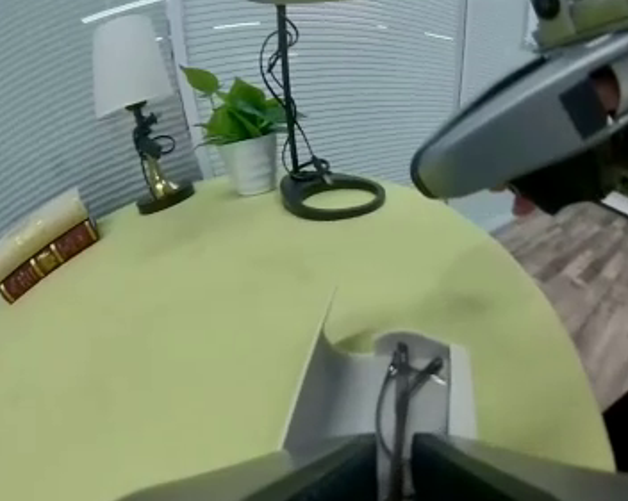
Tell me the distance between the spot at pixel (621,257) and the case at (330,389).
=> 2326 mm
Distance from camera: which is greater, the spot at pixel (313,236) or the case at (330,389)?
=> The spot at pixel (313,236)
Give the depth of the spot at pixel (553,148) relative to the camera.
=> 68 mm
Distance from the spot at pixel (553,148) to the spot at pixel (145,234)?
=> 534 mm
If you stretched a string from the spot at pixel (470,70) straight to the spot at pixel (313,236), how long would it be?
=> 1200 mm
How far is the spot at pixel (404,173) from me, looking through this camera?
=> 1081 mm
